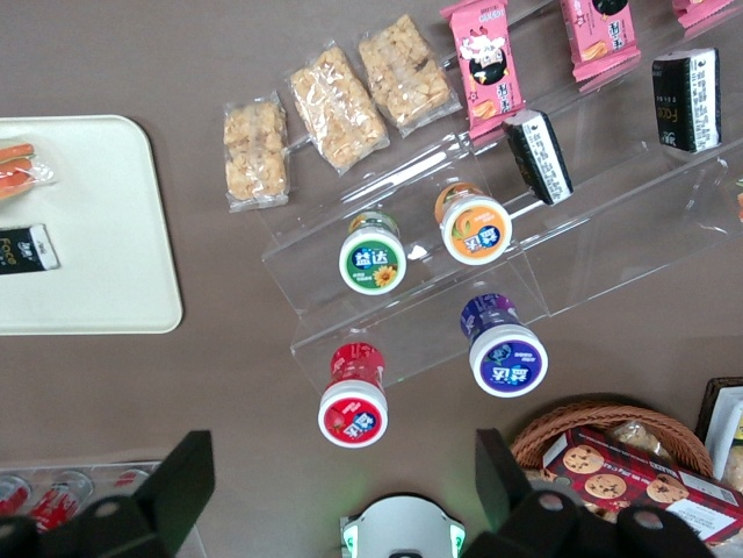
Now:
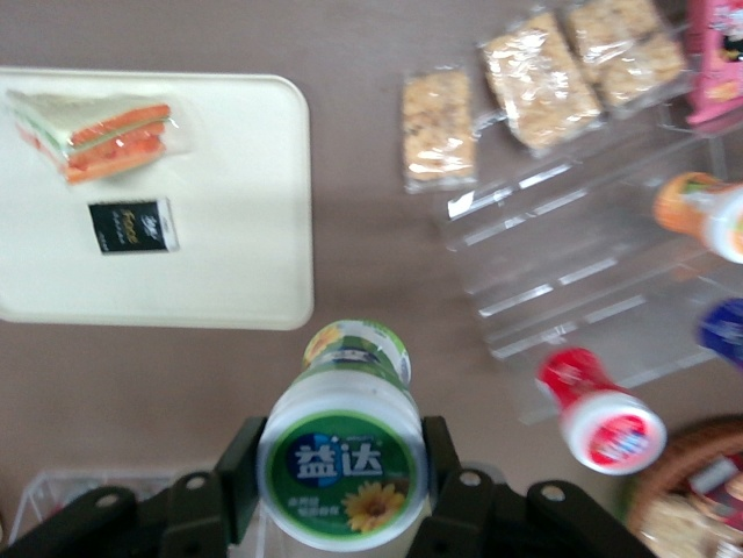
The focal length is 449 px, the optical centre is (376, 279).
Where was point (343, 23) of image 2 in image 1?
[168, 66]
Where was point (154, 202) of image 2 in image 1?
[28, 228]
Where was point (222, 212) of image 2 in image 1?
[92, 233]
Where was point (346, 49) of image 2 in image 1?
[175, 88]
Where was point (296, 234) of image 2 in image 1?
[158, 249]
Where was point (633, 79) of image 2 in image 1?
[406, 103]
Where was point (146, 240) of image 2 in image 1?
[24, 261]
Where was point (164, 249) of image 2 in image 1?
[42, 268]
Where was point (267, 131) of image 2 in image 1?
[119, 162]
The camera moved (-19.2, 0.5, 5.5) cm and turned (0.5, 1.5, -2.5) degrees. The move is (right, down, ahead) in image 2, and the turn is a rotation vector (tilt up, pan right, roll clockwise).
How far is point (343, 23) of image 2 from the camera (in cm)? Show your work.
Same point in image 1: (168, 66)
Lens distortion: small
Without the rotation = (168, 66) rotated by (-0.5, -1.5, 2.5) degrees = (164, 59)
Shift in x = 164 − 343 = -179 px
Pixels from centre = 164 − 376 = -212 px
Depth = (focal length × move right − pixels from centre × move ahead) / shift = (449 × (-19.2) − (-212) × 5.5) / (-179) = (-8620.8 − (-1166)) / (-179) = -7454.8 / (-179) = 41.6 cm
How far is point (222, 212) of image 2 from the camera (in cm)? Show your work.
Same point in image 1: (92, 233)
Lens distortion: small
Without the rotation = (92, 233) rotated by (-0.5, -1.5, 2.5) degrees = (78, 223)
Shift in x = 78 − 222 = -144 px
Pixels from centre = 78 − 376 = -298 px
Depth = (focal length × move right − pixels from centre × move ahead) / shift = (449 × (-19.2) − (-298) × 5.5) / (-144) = (-8620.8 − (-1639)) / (-144) = -6981.8 / (-144) = 48.5 cm
